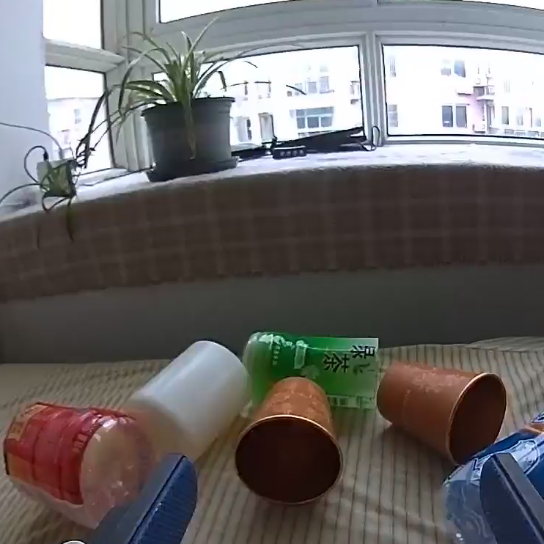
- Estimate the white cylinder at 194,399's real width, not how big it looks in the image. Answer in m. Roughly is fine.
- Approximately 0.07m.
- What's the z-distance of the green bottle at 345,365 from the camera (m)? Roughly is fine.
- Approximately 0.37m.
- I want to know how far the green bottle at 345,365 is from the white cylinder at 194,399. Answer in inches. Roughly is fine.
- 5in or so.
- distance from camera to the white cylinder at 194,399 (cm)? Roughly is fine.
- It's 32cm away.
